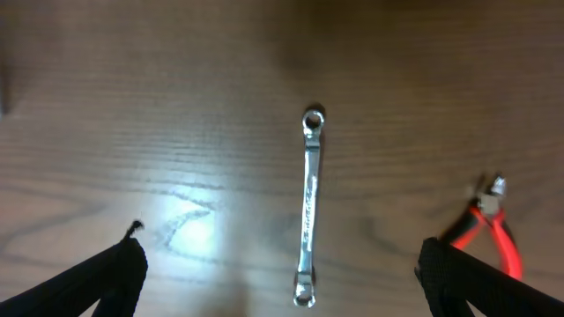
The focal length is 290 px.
Viewing this photo the right way up, on which side of the pliers at x=489, y=224 does the wrench at x=309, y=207 appear: right or left? Answer: left
From the camera's view, the space between the wrench at x=309, y=207 and the pliers at x=489, y=224 lies on which side of the wrench at x=309, y=207, left or right? Answer: right
